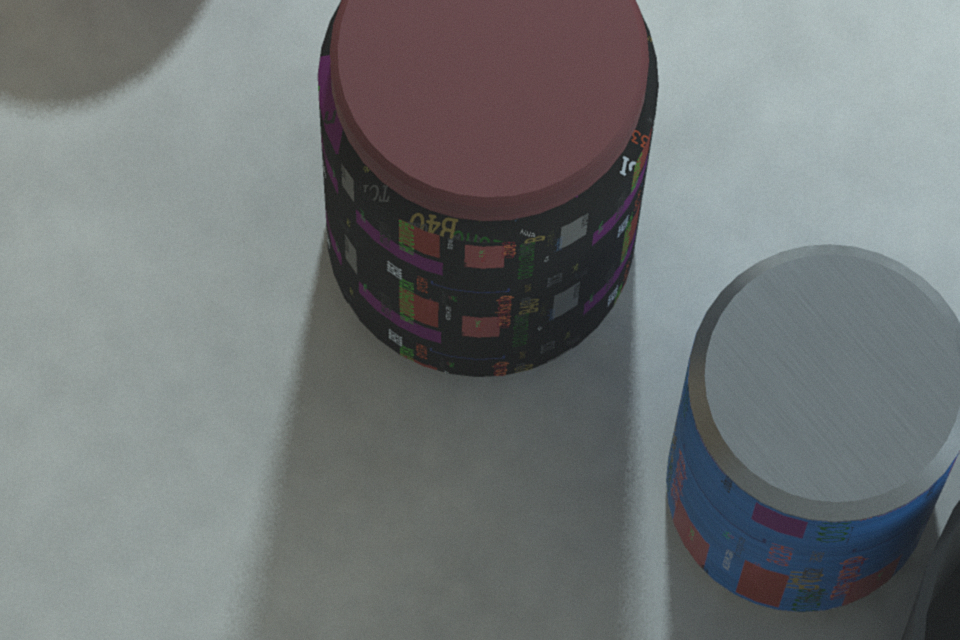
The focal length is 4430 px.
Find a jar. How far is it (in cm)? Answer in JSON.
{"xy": [484, 171], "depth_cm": 110.6}
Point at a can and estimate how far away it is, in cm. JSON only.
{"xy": [815, 427], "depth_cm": 112.8}
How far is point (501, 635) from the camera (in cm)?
122.4
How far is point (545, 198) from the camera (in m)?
1.107
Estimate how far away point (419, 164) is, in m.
1.107
